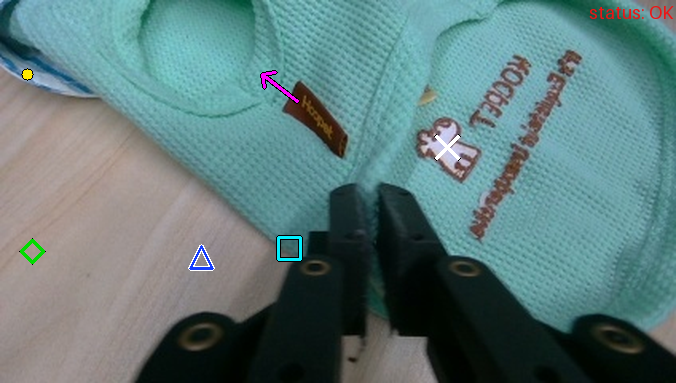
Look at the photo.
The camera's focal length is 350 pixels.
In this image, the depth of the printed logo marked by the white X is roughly 0.118 meters.
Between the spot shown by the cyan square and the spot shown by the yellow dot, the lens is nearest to the spot shown by the cyan square.
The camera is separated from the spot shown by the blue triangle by 0.116 meters.
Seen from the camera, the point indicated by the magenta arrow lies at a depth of 0.119 meters.
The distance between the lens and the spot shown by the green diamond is 0.113 meters.
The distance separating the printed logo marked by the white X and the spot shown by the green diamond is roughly 0.142 meters.
